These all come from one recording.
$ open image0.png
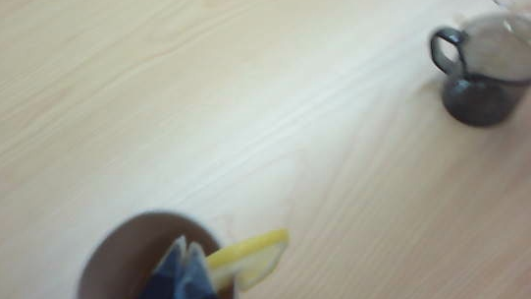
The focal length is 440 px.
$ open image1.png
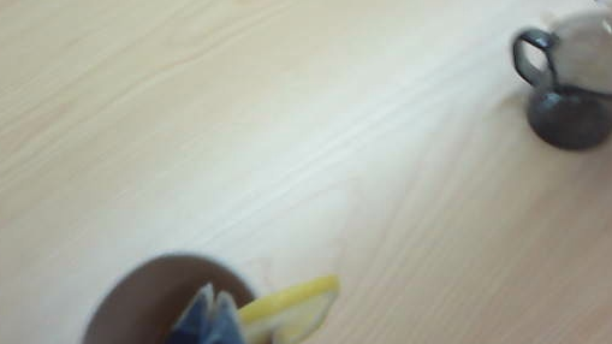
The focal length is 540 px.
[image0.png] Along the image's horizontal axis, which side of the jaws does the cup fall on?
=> right
